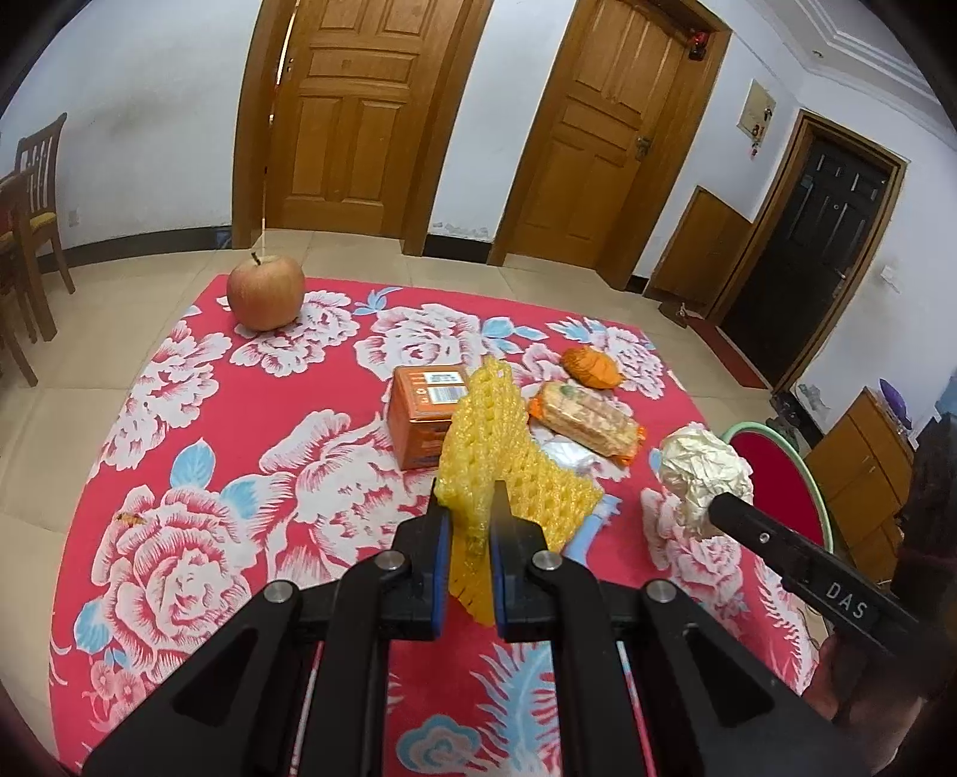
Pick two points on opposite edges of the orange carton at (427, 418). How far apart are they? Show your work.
Physical span: about 6.1 cm
Edge pixels: (427, 367), (427, 467)
Apparent span = 467 - 367 = 100 px
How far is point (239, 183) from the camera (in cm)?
121.8
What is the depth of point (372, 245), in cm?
173.2
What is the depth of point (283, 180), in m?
1.48
